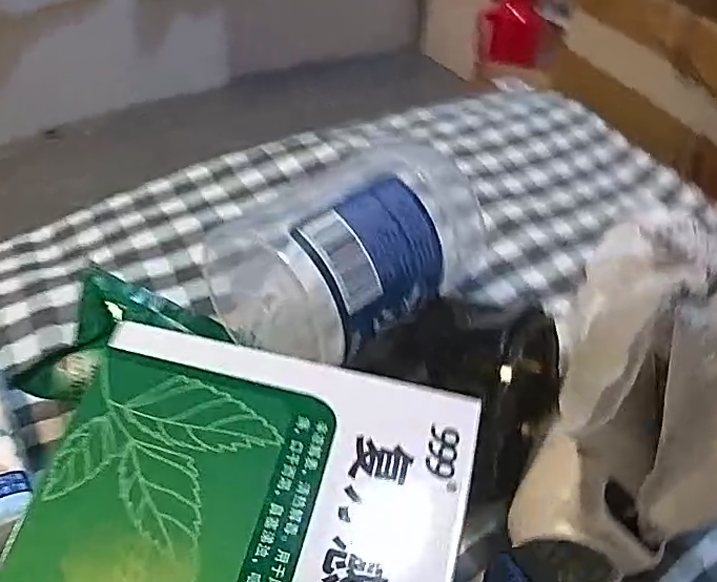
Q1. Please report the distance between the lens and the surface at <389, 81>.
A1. Looks like 1.621 m.

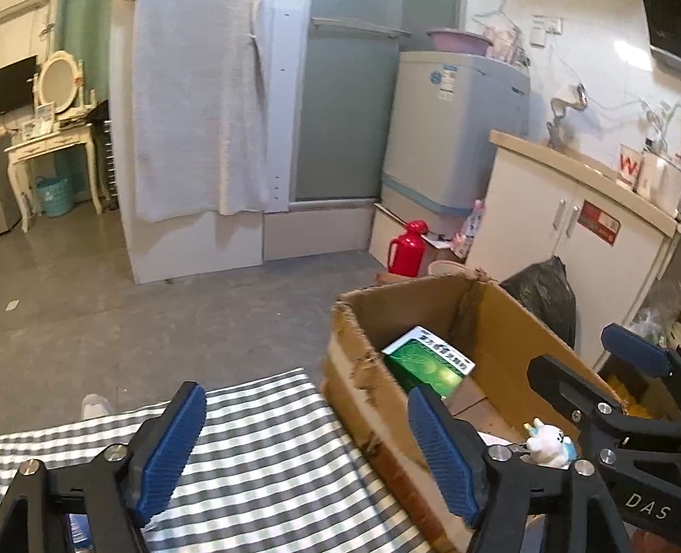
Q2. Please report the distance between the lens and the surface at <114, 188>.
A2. Looks like 1.973 m.

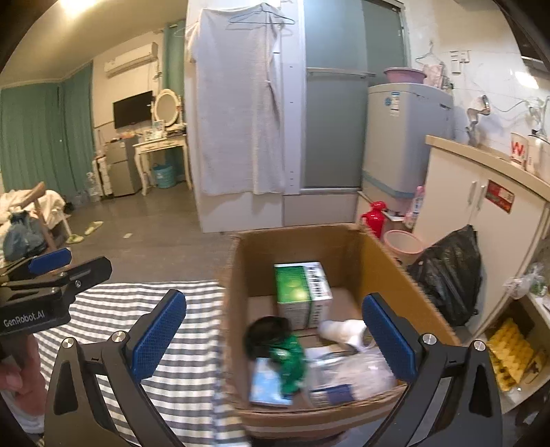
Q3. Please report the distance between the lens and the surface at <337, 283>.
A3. Looks like 0.407 m.

